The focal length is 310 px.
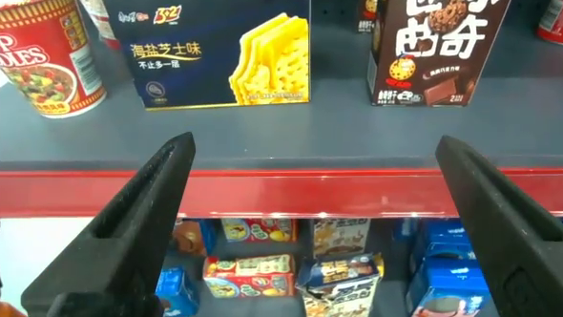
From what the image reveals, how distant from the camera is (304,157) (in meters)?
0.249

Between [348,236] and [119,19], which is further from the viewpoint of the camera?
[348,236]

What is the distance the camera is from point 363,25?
0.415 metres

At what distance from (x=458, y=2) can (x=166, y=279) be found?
0.549 m

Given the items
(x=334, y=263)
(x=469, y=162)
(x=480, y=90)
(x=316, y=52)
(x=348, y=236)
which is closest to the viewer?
(x=469, y=162)

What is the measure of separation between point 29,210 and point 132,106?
12.5 centimetres

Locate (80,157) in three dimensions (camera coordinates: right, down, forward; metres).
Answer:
(-0.168, -0.001, 0.265)

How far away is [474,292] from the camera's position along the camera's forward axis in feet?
1.565

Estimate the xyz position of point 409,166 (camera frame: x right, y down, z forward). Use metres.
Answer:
(0.101, 0.006, 0.242)

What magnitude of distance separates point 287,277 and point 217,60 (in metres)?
0.402

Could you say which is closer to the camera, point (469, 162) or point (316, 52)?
point (469, 162)

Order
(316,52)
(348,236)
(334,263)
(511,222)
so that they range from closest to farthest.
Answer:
1. (511,222)
2. (316,52)
3. (334,263)
4. (348,236)

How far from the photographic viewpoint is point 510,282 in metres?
0.080

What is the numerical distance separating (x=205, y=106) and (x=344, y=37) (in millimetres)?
221

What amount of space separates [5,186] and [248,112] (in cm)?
21.2

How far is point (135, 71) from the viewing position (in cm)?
27.8

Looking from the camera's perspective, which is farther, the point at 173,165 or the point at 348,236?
the point at 348,236

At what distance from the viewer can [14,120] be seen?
1.010 feet

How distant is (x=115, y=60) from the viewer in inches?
15.10

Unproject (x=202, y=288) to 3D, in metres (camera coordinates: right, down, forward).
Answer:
(-0.150, 0.249, 0.598)

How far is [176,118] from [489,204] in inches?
10.40

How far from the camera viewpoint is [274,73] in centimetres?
27.9

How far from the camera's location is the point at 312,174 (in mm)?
245
